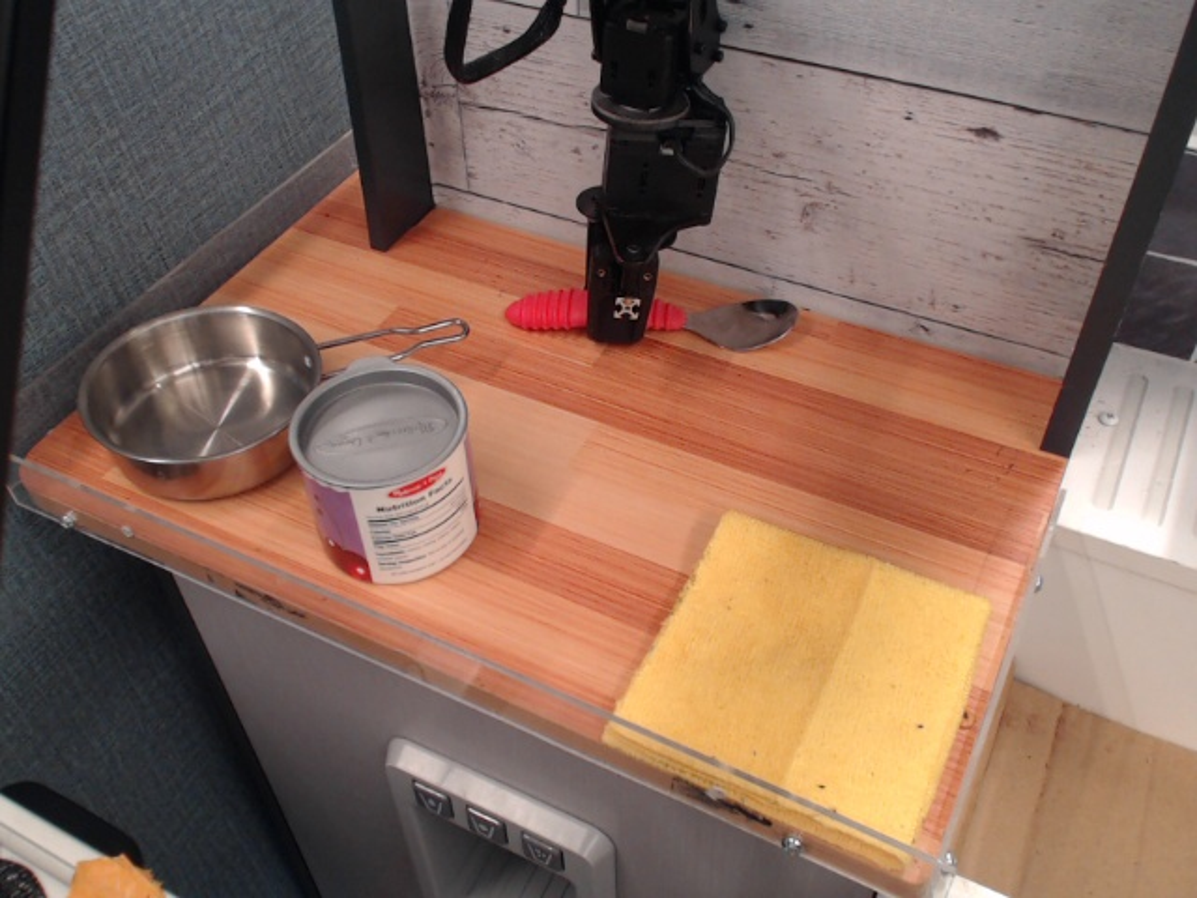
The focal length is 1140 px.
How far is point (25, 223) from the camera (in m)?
0.170
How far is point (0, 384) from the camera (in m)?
0.173
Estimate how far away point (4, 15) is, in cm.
15.7
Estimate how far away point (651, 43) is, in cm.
43.3
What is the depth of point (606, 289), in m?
0.490
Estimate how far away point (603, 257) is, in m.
0.481
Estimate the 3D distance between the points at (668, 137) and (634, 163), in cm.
1.8
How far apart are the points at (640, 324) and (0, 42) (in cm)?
36.5
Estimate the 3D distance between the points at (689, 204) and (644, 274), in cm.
3.4
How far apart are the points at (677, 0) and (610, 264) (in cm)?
10.7
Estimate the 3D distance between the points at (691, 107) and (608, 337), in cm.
11.0
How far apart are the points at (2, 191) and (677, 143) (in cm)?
32.9
